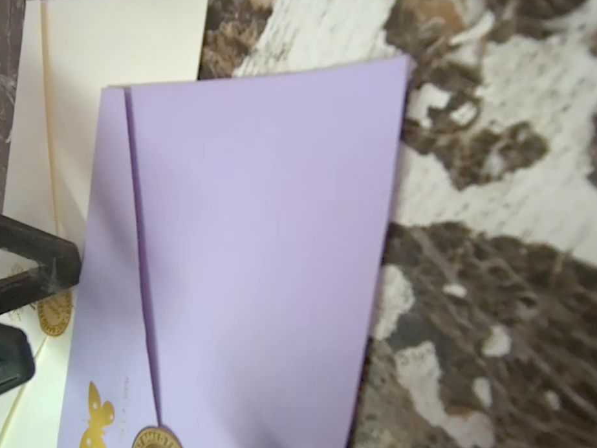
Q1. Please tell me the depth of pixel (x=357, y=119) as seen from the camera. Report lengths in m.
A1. 0.103 m

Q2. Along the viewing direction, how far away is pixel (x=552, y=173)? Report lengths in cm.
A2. 8.5 cm

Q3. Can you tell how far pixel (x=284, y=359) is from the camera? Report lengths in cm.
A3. 10.6 cm

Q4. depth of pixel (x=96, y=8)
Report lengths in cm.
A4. 16.1 cm

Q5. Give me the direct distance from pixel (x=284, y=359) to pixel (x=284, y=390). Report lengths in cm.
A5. 0.7 cm

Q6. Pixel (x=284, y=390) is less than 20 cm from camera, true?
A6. yep

